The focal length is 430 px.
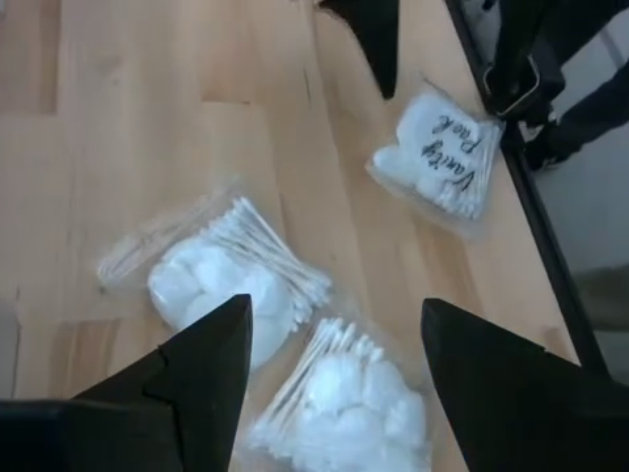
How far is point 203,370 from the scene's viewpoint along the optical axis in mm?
69

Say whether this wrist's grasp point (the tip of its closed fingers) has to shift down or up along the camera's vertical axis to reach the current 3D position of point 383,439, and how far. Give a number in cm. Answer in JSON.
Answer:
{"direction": "down", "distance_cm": 8.1}

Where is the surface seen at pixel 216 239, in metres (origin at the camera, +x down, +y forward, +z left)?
(0.002, 0.236, 0.055)

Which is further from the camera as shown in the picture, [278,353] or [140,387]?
[278,353]

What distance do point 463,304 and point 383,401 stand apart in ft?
0.321

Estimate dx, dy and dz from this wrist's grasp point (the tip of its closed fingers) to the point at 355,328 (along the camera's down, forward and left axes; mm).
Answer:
(32, 131, -17)

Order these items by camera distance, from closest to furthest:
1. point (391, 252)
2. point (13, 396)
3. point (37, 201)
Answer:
1. point (13, 396)
2. point (37, 201)
3. point (391, 252)

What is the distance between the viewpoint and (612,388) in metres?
0.063

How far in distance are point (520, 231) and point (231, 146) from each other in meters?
0.218

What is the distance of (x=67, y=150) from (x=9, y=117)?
3.9 centimetres

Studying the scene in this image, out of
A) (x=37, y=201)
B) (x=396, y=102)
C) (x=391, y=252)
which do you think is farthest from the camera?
(x=396, y=102)

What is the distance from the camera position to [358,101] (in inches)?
12.74

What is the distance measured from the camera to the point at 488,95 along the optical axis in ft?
1.146

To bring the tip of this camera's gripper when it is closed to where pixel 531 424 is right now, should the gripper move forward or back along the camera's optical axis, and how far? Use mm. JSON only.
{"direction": "back", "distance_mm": 45}

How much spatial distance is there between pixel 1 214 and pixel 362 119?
0.238 meters

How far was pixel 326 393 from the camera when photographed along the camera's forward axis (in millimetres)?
214

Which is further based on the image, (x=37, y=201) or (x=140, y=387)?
(x=37, y=201)

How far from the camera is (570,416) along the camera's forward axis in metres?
0.057

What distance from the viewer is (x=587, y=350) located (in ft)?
0.969

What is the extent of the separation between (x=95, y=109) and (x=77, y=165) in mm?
41

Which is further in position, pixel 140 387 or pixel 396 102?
pixel 396 102

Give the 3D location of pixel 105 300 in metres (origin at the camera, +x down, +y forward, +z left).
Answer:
(0.035, 0.222, 0.112)

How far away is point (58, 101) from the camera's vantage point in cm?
25.6

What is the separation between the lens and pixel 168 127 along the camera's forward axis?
0.887ft

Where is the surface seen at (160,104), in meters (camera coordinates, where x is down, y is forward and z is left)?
(-0.087, 0.276, 0.102)

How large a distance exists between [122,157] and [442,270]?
21.7 centimetres

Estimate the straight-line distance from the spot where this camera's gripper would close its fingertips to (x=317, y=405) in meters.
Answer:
0.120
